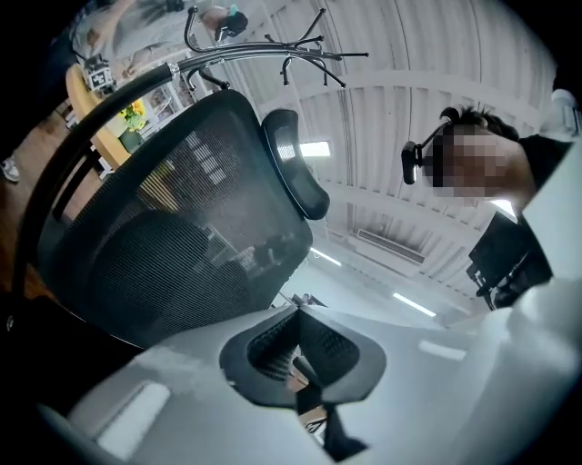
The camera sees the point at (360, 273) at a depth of 340.0 centimeters.
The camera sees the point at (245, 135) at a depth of 23.7 centimeters.
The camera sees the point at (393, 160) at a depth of 131.1 centimeters.
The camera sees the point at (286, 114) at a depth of 26.9 centimeters.
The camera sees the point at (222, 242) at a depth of 24.3 centimeters.
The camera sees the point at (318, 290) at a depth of 350.2 centimeters.
